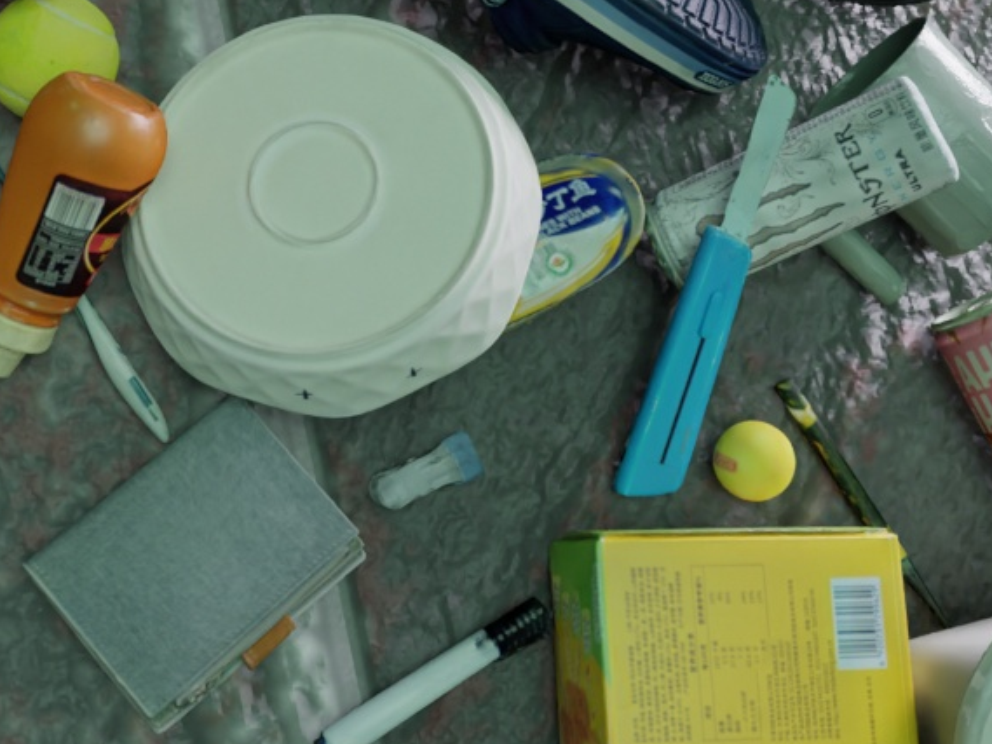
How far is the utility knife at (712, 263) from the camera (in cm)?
78.5
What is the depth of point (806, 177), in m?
0.773
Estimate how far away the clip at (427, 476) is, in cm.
79.1
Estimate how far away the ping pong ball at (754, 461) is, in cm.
81.2
